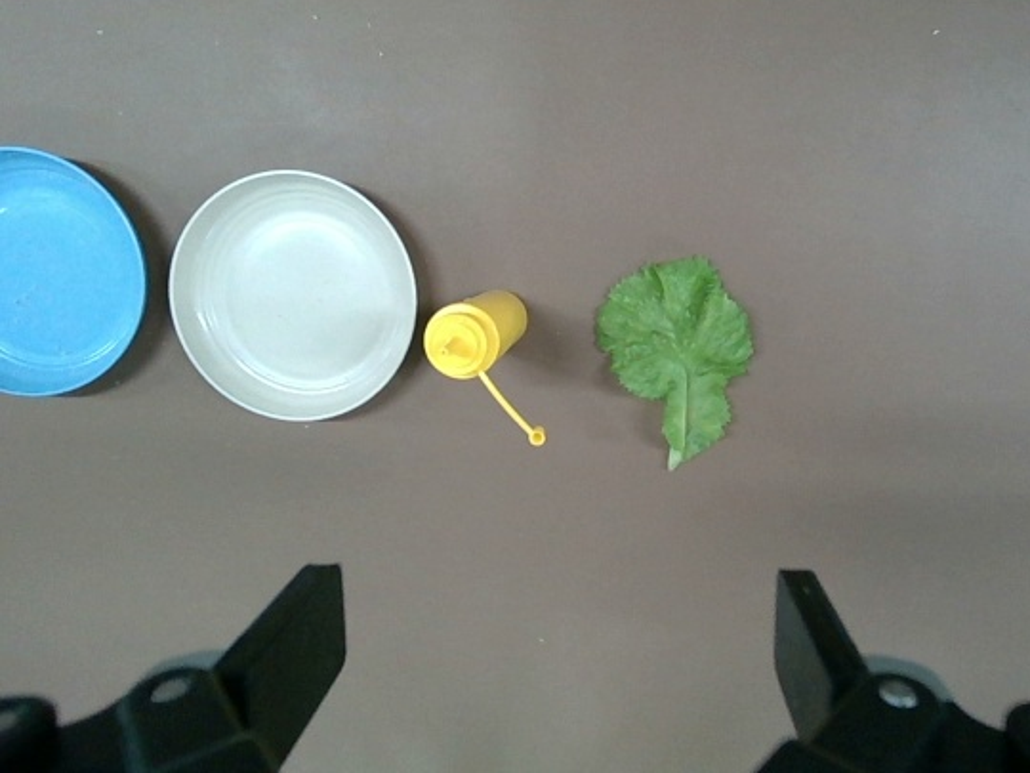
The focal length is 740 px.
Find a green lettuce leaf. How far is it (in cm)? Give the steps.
Location: (676, 342)
Edge pixels: (637, 271), (726, 422)
Size in the image = √((726 - 637)² + (422 - 271)²) = 175 px
True size ≈ 14.2 cm
Depth = focal length · true size / size in the image = 740 · 14.2 / 175 = 60.0 cm
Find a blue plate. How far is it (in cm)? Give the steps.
Location: (73, 281)
Edge pixels: (73, 165), (73, 388)
Size in the image = 388 - 165 = 223 px
True size ≈ 18.0 cm
Depth = focal length · true size / size in the image = 740 · 18.0 / 223 = 59.7 cm
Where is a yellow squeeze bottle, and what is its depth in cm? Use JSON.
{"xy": [472, 333], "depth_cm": 44.9}
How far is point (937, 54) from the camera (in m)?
0.566
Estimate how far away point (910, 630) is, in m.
0.625
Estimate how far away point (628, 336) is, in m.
0.589
